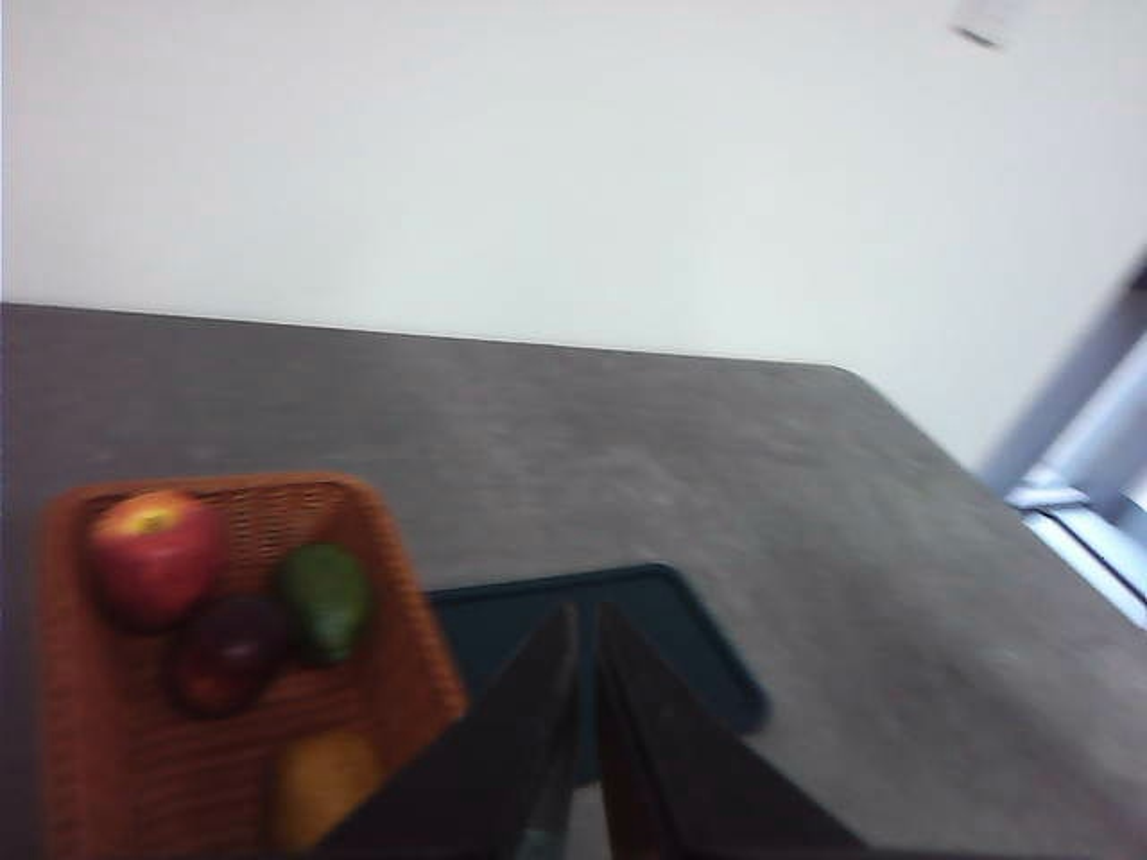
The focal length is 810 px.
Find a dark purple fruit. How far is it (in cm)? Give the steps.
Location: (233, 645)
Endpoints: (189, 624), (268, 683)
Span in pixels = sqrt((268 - 189)**2 + (683 - 624)**2) = 99 px
Actual span ~ 5.2 cm
Distance from the camera = focal length * actual span / span in pixels = 810 * 5.2 / 99 = 42.5 cm
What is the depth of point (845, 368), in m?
1.27
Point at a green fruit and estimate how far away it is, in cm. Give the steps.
Location: (319, 581)
Endpoints: (306, 547), (350, 653)
Span in pixels = sqrt((350 - 306)**2 + (653 - 547)**2) = 115 px
Actual span ~ 7.1 cm
Distance from the camera = focal length * actual span / span in pixels = 810 * 7.1 / 115 = 50.0 cm
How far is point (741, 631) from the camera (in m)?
0.69
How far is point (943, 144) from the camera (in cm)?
102.6
